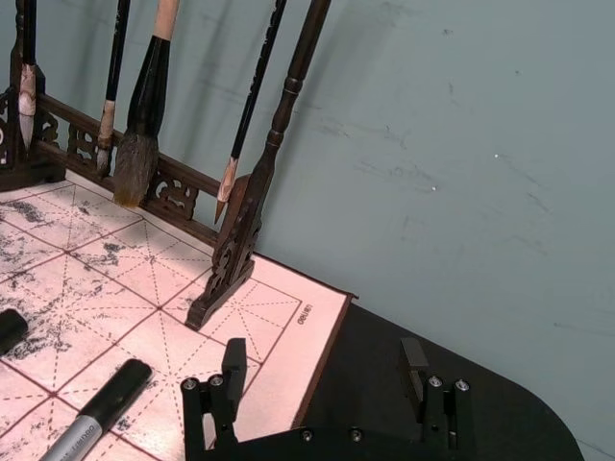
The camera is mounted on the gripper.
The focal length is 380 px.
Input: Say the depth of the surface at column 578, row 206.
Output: 349 mm.
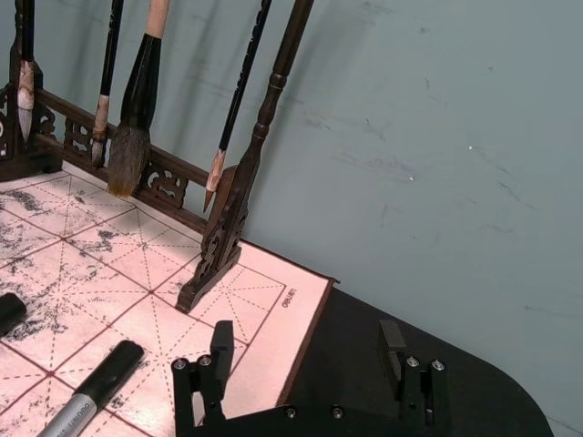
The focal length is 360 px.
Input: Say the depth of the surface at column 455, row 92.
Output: 341 mm.
